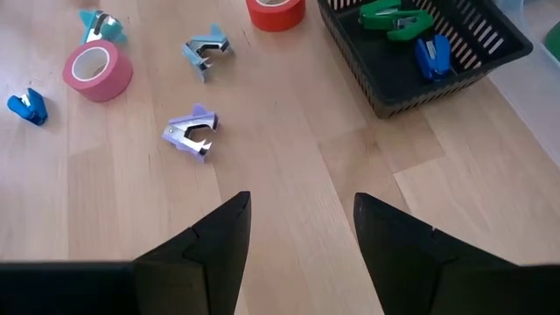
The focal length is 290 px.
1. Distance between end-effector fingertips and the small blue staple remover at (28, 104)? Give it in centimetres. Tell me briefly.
My estimate: 33.5 centimeters.
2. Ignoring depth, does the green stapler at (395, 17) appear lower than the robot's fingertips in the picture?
No.
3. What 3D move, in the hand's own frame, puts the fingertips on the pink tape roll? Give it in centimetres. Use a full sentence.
You'd move 20.7 centimeters to the left, 3.5 centimeters up and 21.9 centimeters forward.
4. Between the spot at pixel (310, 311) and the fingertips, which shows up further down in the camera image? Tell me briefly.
The spot at pixel (310, 311) is further down in the camera image.
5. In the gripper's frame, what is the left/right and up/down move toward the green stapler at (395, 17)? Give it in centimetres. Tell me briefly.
You'd move 9.9 centimeters to the right and 8.5 centimeters up.
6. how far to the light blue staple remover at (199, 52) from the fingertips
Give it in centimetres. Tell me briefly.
It's 24.0 centimeters.
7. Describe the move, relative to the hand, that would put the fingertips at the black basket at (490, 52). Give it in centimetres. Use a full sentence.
You'd move 15.5 centimeters to the right, 5.4 centimeters up and 13.9 centimeters forward.
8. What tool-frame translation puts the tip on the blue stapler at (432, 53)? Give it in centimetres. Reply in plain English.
Approximately 12.3 centimeters to the right, 5.3 centimeters up and 16.7 centimeters forward.
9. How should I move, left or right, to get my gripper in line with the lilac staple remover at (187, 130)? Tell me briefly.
Left, judging by the image.
